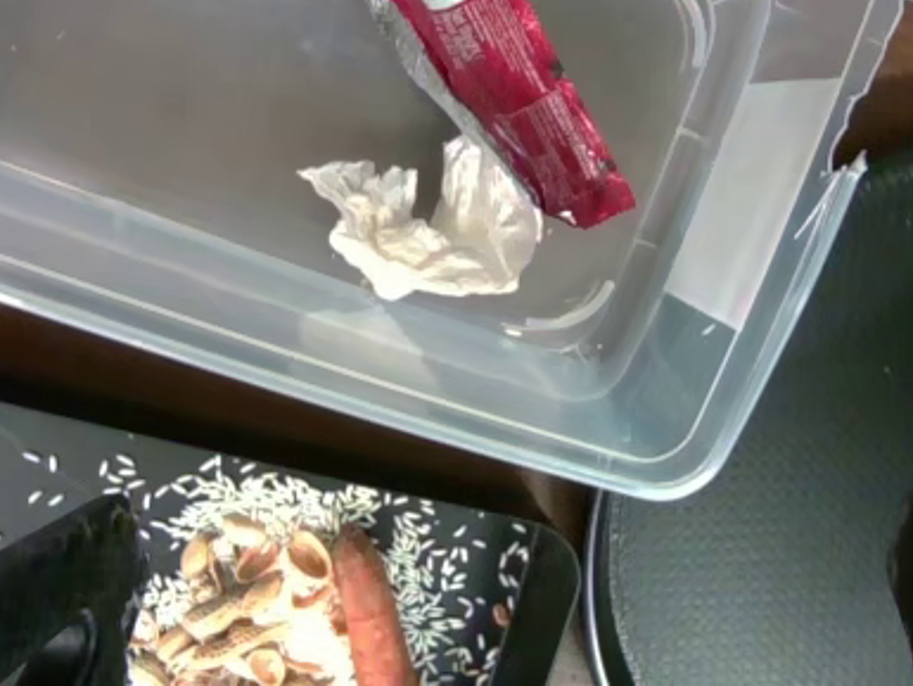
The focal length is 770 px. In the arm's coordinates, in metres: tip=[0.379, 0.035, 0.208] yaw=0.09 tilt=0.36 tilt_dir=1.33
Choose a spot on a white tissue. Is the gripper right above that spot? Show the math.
White tissue: at (456, 257)
Spot straight below the gripper: (460, 295)
Gap right in the picture ≈ -0.001 m
Gap up in the picture ≈ 0.013 m
Picture right, in the arm's axes = (cos(yaw), sin(yaw)) = (cos(0.09), sin(0.09)) = (0.996, 0.090)
Picture up, in the arm's axes = (-sin(yaw), cos(yaw)) = (-0.090, 0.996)
Move = gap right × picture right + gap up × picture up = -0.001 × (0.996, 0.090) + 0.013 × (-0.090, 0.996) = (-0.002, 0.013) m
Goal = tip + move = (0.379, 0.035) + (-0.002, 0.013) = (0.377, 0.048) m
Length of the move = √((-0.002)² + 0.013²) = 0.013 m
Lined up (within 0.02 m)? 0.013 < 0.02, so yes
